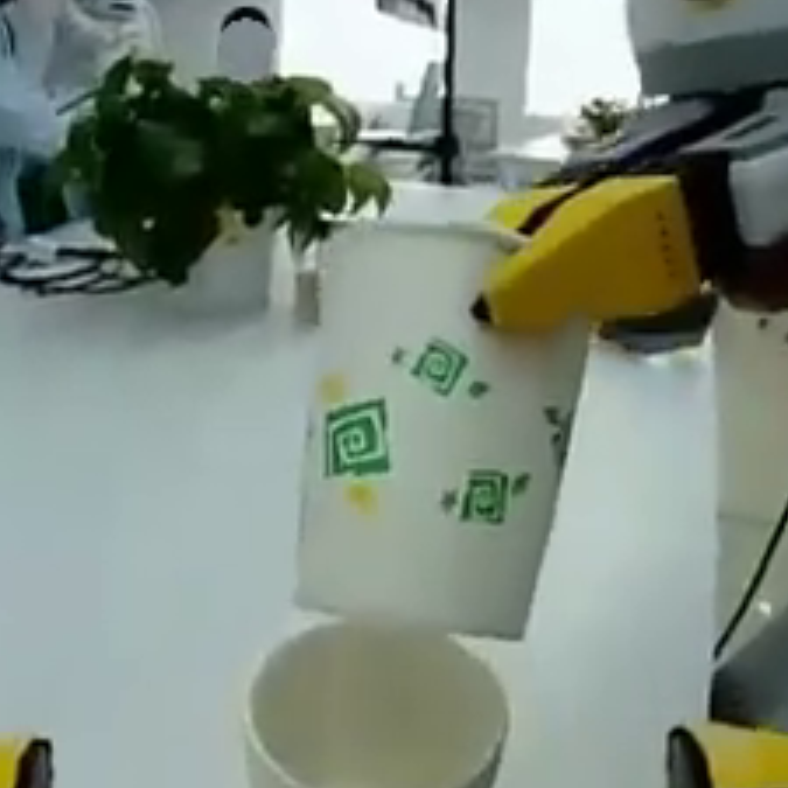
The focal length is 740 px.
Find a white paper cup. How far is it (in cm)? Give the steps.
Pixel: (443, 415)
Opposite edges: (423, 626), (463, 225)
Apparent size = √((463 − 423)² + (626 − 225)²) = 403 px
Real size ≈ 8.5 cm
Distance = focal length × real size ÷ apparent size = 740 × 8.5 ÷ 403 = 15.6 cm
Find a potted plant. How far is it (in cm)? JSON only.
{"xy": [183, 169], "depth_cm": 71.3}
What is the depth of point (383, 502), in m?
0.152
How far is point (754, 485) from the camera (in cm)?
208.3
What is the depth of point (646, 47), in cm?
21.1
